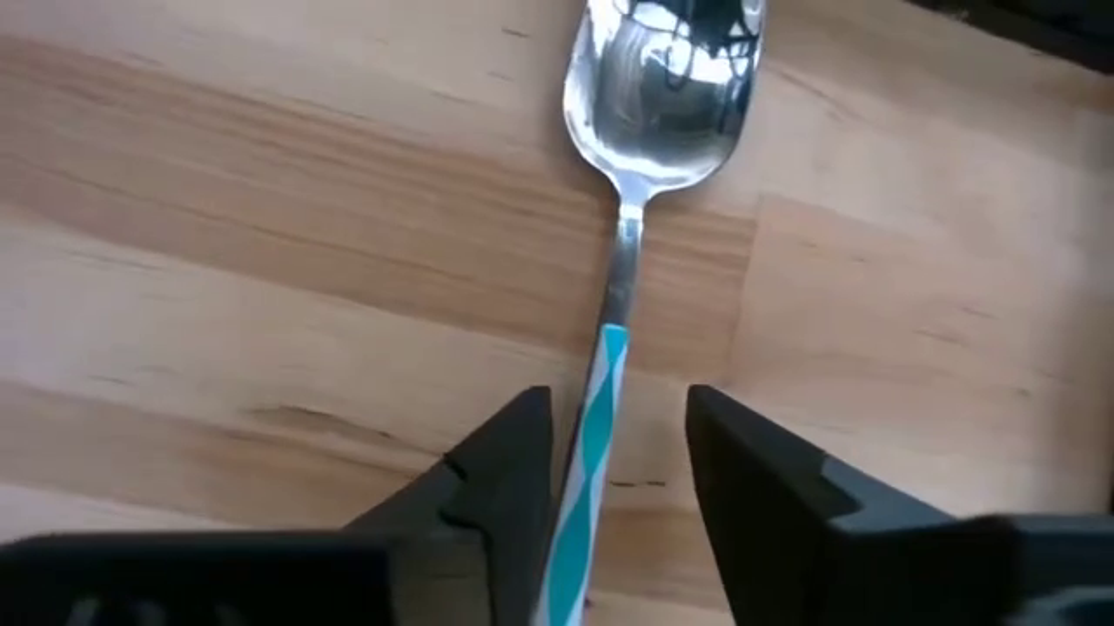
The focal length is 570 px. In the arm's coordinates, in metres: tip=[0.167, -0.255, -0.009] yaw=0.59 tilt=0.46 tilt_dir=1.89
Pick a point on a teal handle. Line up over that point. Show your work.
Teal handle: pixel (578, 480)
Going straight down, the gripper lands at: (618, 410)
Error right in the picture ≈ -0.008 m
Error up in the picture ≈ -0.014 m
Picture right, in the arm's axes = (cos(yaw), sin(yaw)) = (cos(0.59), sin(0.59)) = (0.831, 0.556)
Picture up, in the arm's axes = (-sin(yaw), cos(yaw)) = (-0.556, 0.831)
Move = error right * picture right + error up * picture up = -0.008 * (0.831, 0.556) + (-0.014) * (-0.556, 0.831) = (0.001, -0.016) m
New position = tip + move = (0.167, -0.255) + (0.001, -0.016) = (0.168, -0.271) m
Length of the move = sqrt(0.001^2 + (-0.016)^2) = 0.016 m
Lined up already (within 0.02 m)? 0.016 < 0.02, so yes
